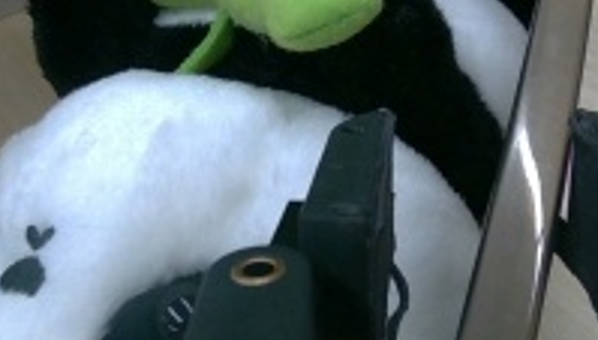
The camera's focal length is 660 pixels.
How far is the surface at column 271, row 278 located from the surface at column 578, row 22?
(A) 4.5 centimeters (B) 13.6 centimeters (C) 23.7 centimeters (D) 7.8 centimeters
(D) 7.8 centimeters

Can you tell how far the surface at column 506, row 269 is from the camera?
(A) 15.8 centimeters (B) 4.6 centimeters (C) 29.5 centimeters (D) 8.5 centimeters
(D) 8.5 centimeters

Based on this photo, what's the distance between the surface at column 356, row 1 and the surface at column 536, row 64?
3.2 centimeters

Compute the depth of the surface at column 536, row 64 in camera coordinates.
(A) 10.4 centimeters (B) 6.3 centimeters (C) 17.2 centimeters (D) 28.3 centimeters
(A) 10.4 centimeters

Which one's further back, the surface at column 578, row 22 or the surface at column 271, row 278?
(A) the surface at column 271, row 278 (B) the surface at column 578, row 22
(B) the surface at column 578, row 22

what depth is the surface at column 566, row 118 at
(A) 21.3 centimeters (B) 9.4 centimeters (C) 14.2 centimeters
(B) 9.4 centimeters

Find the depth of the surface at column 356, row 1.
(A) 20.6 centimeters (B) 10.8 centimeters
(B) 10.8 centimeters

